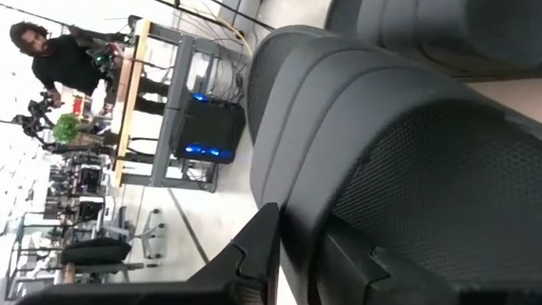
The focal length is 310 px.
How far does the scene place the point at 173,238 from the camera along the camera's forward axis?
3.437 meters

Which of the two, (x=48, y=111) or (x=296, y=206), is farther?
(x=48, y=111)

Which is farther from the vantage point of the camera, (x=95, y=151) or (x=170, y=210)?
(x=170, y=210)

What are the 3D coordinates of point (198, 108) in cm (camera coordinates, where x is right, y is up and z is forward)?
(-51.8, 31.5, 220.0)

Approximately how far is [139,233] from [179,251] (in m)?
1.207

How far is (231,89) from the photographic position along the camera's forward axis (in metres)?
2.513

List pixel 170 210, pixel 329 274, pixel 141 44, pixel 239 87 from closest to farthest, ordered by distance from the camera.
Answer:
pixel 329 274 < pixel 141 44 < pixel 239 87 < pixel 170 210

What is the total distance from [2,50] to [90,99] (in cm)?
76.1

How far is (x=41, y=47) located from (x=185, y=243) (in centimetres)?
209.6

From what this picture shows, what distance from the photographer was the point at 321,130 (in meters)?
0.097

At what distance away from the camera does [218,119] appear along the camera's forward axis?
2.300 m

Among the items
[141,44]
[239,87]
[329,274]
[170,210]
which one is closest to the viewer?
[329,274]

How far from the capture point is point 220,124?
232.2cm

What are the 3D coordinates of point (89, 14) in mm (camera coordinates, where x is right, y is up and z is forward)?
(-1540, 1164, 2572)

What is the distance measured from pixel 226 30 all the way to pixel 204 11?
0.835ft

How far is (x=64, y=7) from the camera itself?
251.1 centimetres

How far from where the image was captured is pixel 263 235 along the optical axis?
7.8 cm

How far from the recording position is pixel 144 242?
3839 millimetres

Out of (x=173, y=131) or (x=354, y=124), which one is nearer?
(x=354, y=124)

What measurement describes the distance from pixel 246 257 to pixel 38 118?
2.825m

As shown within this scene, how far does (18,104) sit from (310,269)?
318.3cm

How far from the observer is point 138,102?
2.342m

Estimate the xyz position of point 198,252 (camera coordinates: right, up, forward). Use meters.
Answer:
(-0.680, -0.933, 2.847)
